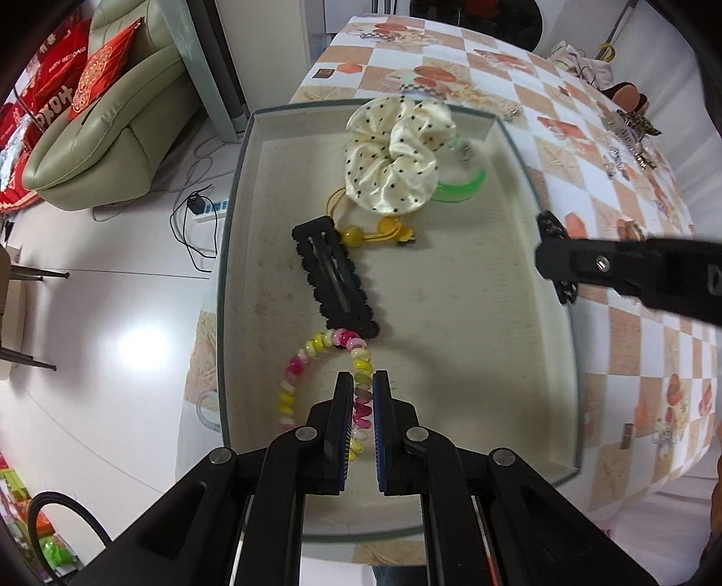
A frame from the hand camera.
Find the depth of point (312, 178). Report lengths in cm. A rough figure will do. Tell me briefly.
I'd estimate 19 centimetres.
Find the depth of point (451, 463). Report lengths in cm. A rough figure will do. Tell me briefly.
I'd estimate 6 centimetres.
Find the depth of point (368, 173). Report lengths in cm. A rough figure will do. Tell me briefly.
I'd estimate 17 centimetres.
